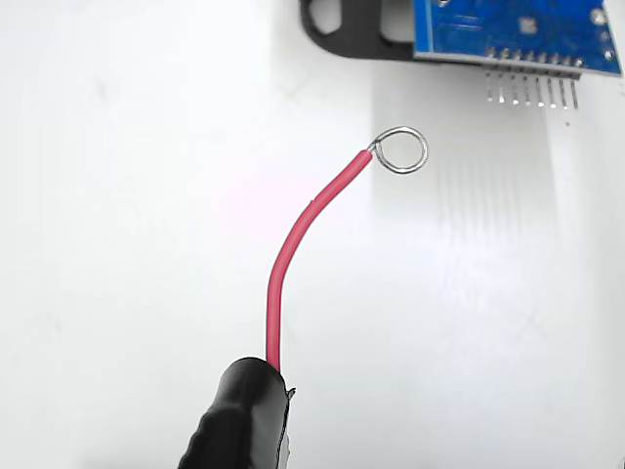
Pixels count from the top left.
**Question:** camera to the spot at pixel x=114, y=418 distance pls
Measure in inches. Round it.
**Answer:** 11 in, roughly.

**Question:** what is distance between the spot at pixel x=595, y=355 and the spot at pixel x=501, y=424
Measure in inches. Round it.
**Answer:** Just about 2 in.

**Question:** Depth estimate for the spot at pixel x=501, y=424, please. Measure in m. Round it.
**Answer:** Maybe 0.27 m.

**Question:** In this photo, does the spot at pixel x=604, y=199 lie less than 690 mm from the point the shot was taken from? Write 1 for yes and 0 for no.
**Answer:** 1

